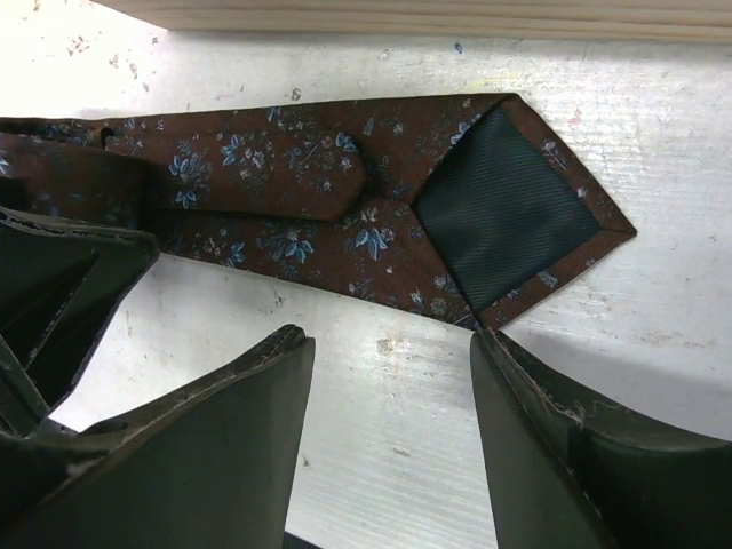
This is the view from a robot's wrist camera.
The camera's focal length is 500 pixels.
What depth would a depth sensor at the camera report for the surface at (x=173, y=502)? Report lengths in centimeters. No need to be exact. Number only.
6
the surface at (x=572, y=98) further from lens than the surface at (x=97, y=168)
no
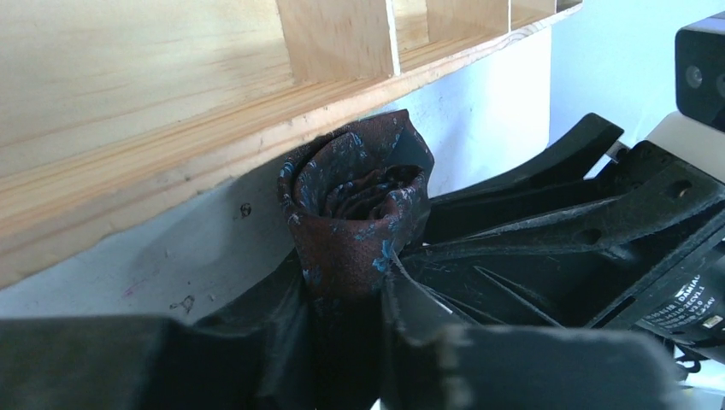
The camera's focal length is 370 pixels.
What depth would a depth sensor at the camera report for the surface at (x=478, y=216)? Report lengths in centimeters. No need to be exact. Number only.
18
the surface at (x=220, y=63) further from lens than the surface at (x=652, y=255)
no
